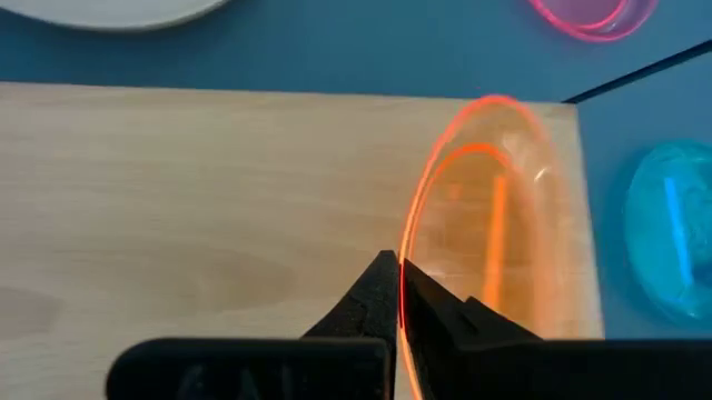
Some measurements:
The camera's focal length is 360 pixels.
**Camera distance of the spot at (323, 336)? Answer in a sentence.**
In camera coordinates, the spot at (323, 336) has a depth of 5.9 cm.

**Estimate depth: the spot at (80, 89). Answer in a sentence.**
Relative to the camera, the spot at (80, 89) sits at a depth of 16.3 cm.

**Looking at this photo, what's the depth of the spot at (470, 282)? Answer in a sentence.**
Seen from the camera, the spot at (470, 282) lies at a depth of 18.8 cm.

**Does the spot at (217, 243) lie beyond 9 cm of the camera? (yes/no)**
yes

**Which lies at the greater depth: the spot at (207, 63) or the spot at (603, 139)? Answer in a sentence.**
Between the spot at (207, 63) and the spot at (603, 139), the more distant from the lens is the spot at (603, 139).

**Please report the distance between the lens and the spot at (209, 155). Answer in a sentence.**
The distance between the lens and the spot at (209, 155) is 17.4 cm.

